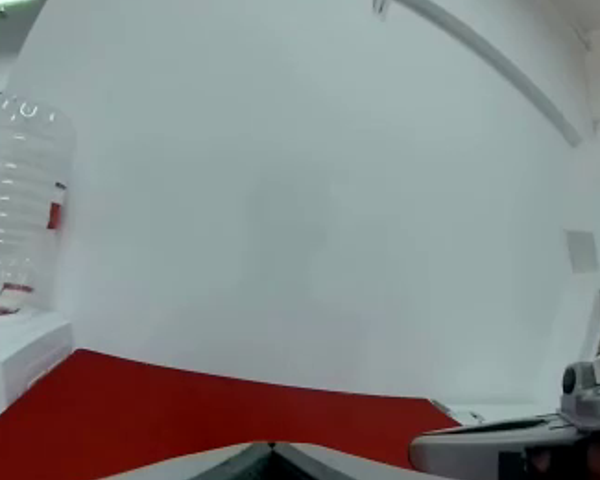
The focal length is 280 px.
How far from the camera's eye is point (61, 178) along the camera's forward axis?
50.0cm

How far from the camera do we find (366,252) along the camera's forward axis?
80.6 centimetres

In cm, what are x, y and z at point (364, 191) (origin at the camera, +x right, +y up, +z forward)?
(18.3, 14.2, 81.0)

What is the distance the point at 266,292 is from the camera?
2.374 ft

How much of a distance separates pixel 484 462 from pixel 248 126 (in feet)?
2.57

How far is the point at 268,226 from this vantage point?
28.80 inches

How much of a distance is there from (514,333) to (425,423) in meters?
0.65

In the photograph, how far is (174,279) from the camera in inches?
25.98

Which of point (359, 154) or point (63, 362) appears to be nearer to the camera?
point (63, 362)

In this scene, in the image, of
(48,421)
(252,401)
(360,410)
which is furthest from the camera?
(360,410)

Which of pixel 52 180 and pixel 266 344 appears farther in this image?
pixel 266 344

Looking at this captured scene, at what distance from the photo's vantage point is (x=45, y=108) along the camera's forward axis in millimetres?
427

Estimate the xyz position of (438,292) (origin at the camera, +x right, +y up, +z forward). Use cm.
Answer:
(46.2, -15.8, 87.8)

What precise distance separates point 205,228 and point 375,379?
69.1cm

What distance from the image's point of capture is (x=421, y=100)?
0.88m

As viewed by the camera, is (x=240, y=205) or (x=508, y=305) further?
(x=508, y=305)

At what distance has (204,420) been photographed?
46.3 centimetres

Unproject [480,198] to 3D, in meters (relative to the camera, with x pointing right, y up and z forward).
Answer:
(0.641, 0.170, 0.941)

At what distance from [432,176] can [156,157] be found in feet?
2.65

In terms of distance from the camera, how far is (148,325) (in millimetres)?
635

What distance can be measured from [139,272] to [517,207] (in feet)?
4.40

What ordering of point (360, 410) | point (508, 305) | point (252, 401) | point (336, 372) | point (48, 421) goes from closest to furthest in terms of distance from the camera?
point (48, 421)
point (252, 401)
point (360, 410)
point (336, 372)
point (508, 305)

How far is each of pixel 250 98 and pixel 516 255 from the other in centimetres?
110.3
